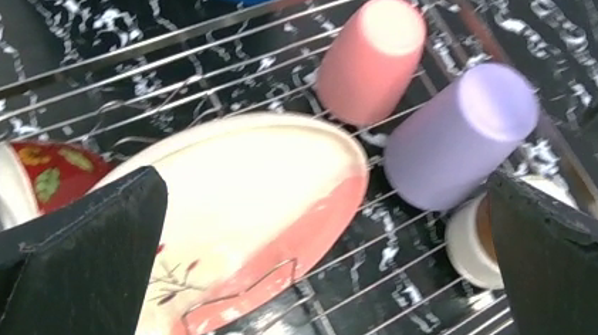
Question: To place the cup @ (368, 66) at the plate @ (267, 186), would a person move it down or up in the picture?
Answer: down

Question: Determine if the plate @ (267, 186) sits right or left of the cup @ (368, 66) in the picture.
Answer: left

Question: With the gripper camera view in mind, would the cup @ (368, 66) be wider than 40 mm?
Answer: yes

